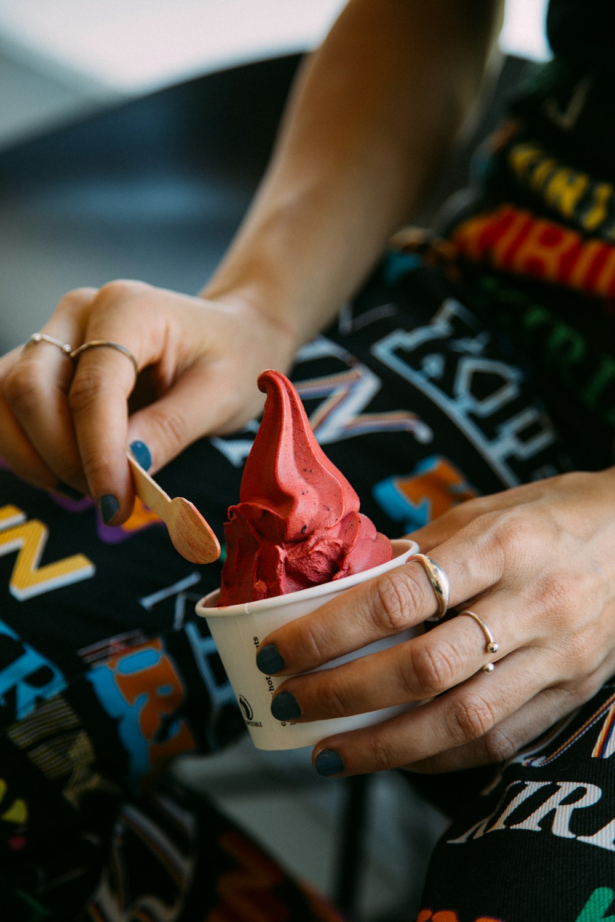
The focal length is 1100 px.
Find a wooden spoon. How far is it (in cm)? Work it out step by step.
Position in the image: (177, 518)
Endpoints: (126, 453), (214, 560)
Size in pixels = √((214 - 126)² + (560 - 453)²) = 139 px
Actual size ≈ 5.2 cm
Distance from the camera = focal length × actual size / size in pixels = 1100 × 5.2 / 139 = 41.2 cm
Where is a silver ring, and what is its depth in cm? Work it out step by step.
Position in the image: (435, 583)
Endpoints: (424, 554), (445, 613)
Size in pixels = √((445 - 424)² + (613 - 554)²) = 63 px
Actual size ≈ 2.3 cm
Distance from the camera = focal length × actual size / size in pixels = 1100 × 2.3 / 63 = 40.2 cm
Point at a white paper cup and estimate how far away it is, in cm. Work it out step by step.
Position in the image: (259, 686)
Endpoints: (241, 708), (399, 540)
Size in pixels = √((399 - 241)² + (708 - 540)²) = 231 px
Actual size ≈ 8.8 cm
Distance from the camera = focal length × actual size / size in pixels = 1100 × 8.8 / 231 = 41.9 cm
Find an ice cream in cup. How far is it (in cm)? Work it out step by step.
Position in the image: (291, 562)
Endpoints: (280, 747), (293, 387)
Size in pixels = √((293 - 280)² + (747 - 387)²) = 360 px
Actual size ≈ 13.7 cm
Distance from the camera = focal length × actual size / size in pixels = 1100 × 13.7 / 360 = 41.9 cm
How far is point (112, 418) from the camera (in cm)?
46.0
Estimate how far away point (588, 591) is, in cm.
45.0
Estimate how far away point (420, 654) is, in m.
0.405
